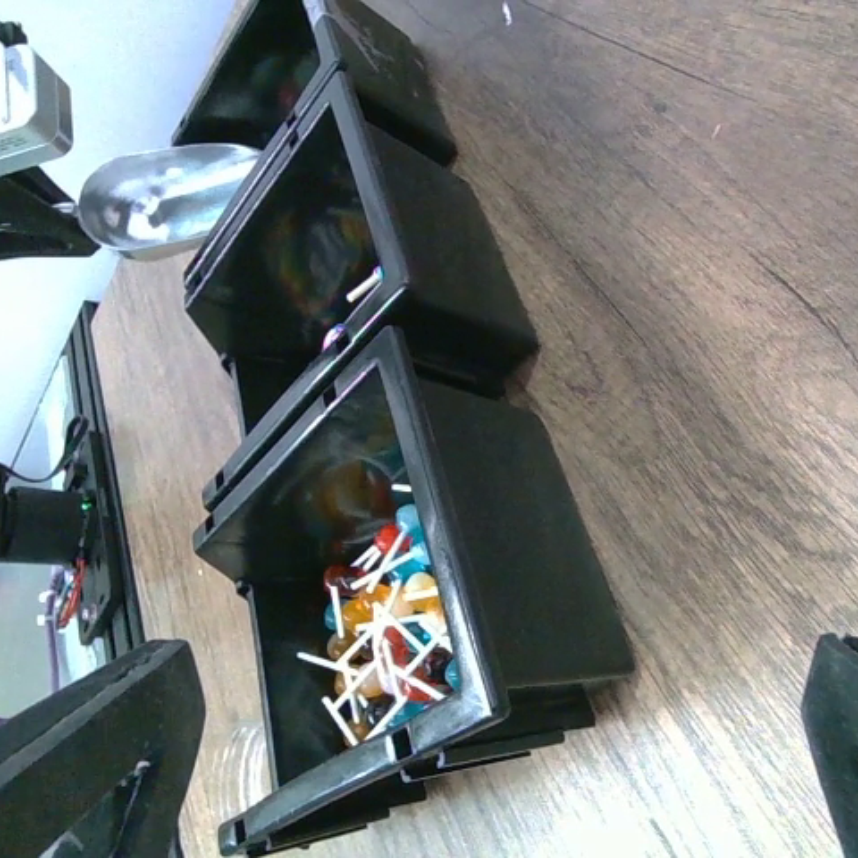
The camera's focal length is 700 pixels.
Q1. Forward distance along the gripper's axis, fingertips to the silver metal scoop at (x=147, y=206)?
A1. 0.337 m

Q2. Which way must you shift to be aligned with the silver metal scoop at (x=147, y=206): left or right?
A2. left

